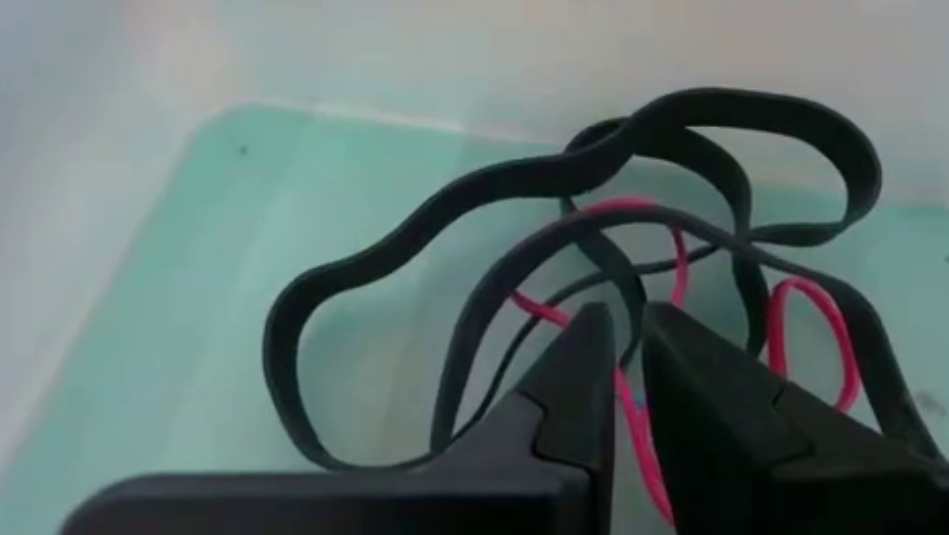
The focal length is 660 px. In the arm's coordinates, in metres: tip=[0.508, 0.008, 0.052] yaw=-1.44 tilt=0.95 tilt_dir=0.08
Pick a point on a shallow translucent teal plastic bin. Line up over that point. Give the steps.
Shallow translucent teal plastic bin: pixel (217, 66)
Spot straight below the gripper: (591, 416)
Gap right in the image: about -0.105 m
Gap up in the image: about 0.091 m
Image right, in the arm's axes = (cos(yaw), sin(yaw)) = (cos(-1.44), sin(-1.44)) = (0.130, -0.991)
Image up, in the arm's axes = (-sin(yaw), cos(yaw)) = (0.991, 0.130)
Move = gap right * image right + gap up * image up = -0.105 * (0.130, -0.991) + 0.091 * (0.991, 0.130) = (0.077, 0.116) m
Goal = tip + move = (0.508, 0.008) + (0.077, 0.116) = (0.585, 0.124) m
Length of the move = sqrt(0.077^2 + 0.116^2) = 0.139 m
Lined up to begin with (within 0.02 m)? 0.139 >= 0.02, so no
